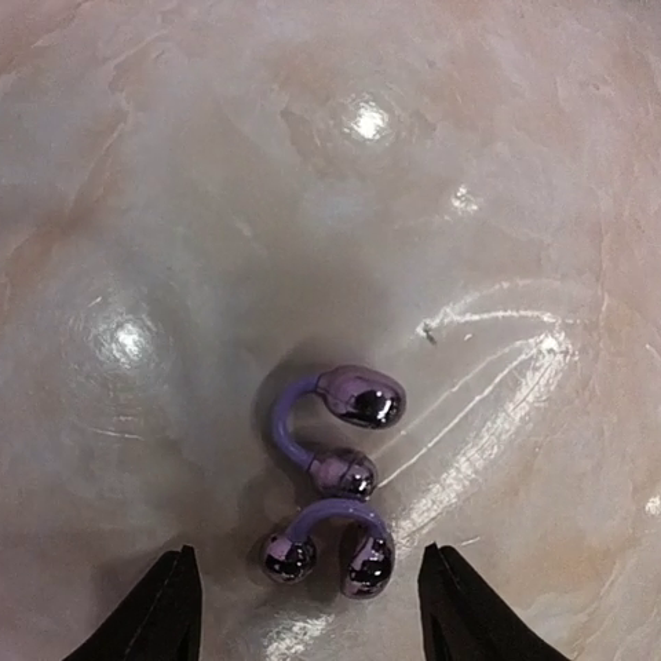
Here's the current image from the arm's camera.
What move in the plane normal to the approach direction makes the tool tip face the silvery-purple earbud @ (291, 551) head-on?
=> Left: 0.004 meters, then up: 0.000 meters
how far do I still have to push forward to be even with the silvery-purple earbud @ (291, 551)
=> 0.005 meters
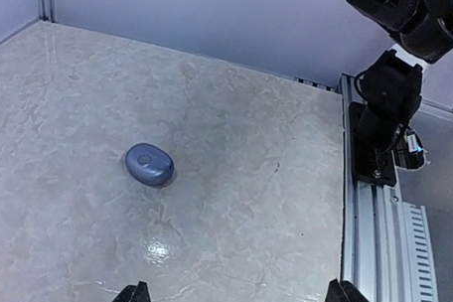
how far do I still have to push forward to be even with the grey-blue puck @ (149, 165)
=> 0.285 meters
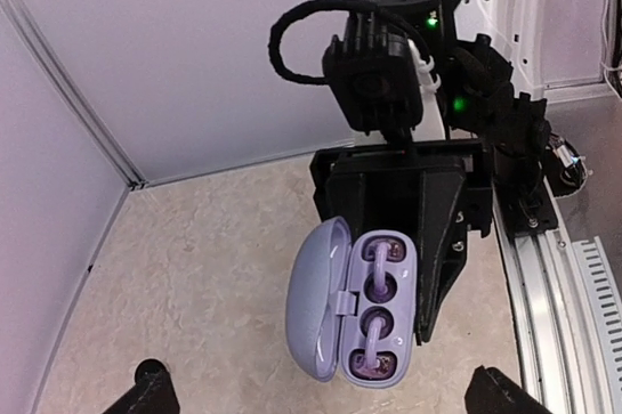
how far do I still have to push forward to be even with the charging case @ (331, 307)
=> 0.049 meters
